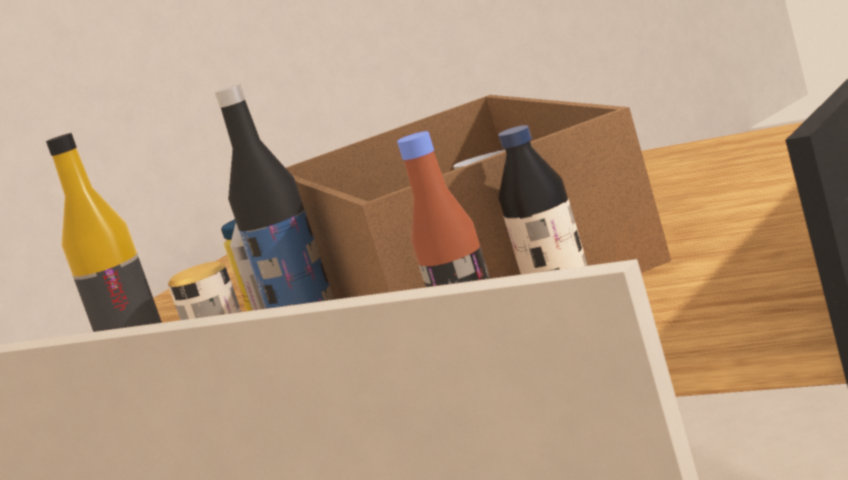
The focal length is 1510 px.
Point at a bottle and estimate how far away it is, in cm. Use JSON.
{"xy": [99, 249], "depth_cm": 166.4}
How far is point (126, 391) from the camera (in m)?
1.094
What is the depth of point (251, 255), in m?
1.649
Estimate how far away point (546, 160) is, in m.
1.529
